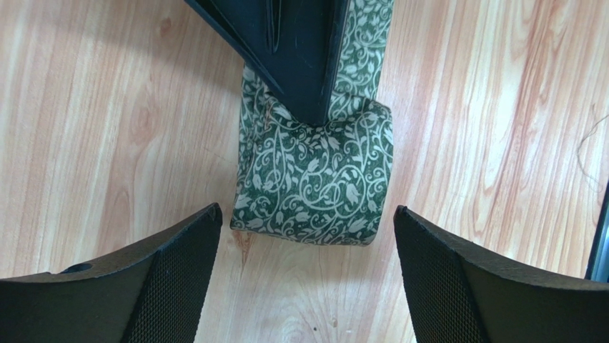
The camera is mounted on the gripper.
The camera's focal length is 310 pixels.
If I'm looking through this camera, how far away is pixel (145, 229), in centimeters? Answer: 15.4 cm
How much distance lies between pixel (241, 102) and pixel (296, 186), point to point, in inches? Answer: 2.4 in
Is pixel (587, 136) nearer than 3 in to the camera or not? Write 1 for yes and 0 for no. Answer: 0
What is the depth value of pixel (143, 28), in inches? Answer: 5.9 in
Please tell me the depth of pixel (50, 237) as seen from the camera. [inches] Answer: 5.9 in
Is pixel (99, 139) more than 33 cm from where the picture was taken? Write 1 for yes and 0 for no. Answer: 0
